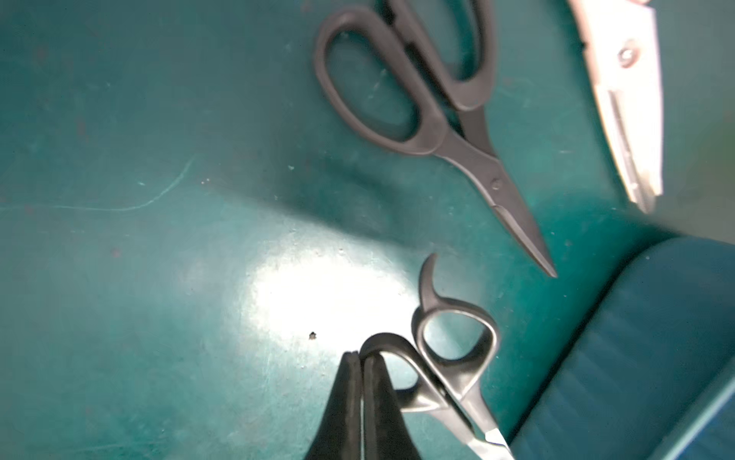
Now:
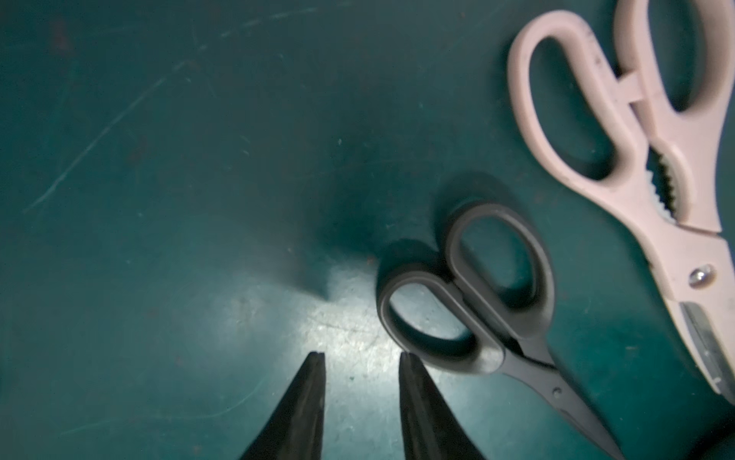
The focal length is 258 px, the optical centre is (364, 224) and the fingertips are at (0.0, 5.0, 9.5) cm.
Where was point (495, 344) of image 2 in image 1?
[437, 111]
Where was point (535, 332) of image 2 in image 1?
[478, 101]
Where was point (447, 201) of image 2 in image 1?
out of view
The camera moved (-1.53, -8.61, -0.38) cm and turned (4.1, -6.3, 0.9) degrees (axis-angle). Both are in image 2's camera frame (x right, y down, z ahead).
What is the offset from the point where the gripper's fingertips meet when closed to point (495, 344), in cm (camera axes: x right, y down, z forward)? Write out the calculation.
In image 1: (437, 111)
Lens distortion: small
With the camera's turn undone = (437, 111) rotated by (-4.1, 6.3, -0.9) degrees = (464, 127)
Disparity in y = 127 - 344 = -217 px
Pixels from centre = 127 - 224 = -97 px
Depth = (focal length * move down - pixels from centre * move ahead) / disparity = (258 * (-8.61) - (-97) * (-0.38)) / (-217) = (-2221.38 - 36.86) / (-217) = -2258.24 / (-217) = 10.4 cm
Right of the camera: about 5.3 cm
Down from the camera: about 4.5 cm
From the fingertips = (right, down, depth) - fingertips = (5.3, 4.5, 10.4) - (0.0, 5.0, 9.5) = (5.3, -0.5, 0.9) cm
Would the fingertips close on that exact spot? no
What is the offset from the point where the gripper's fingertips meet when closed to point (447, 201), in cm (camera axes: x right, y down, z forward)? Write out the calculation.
In image 1: out of view, so can't triangulate
Depth: about 10.5 cm
Right of the camera = (x - centre x) * depth / focal length = (447 - 364) * 10.5 / 258 = 3.4 cm
Down from the camera = (y - centre y) * depth / focal length = (201 - 224) * 10.5 / 258 = -0.9 cm
From the fingertips = (right, down, depth) - fingertips = (3.4, -0.9, 10.5) - (0.0, 5.0, 9.5) = (3.4, -5.9, 1.0) cm
Would the fingertips close on that exact spot? no
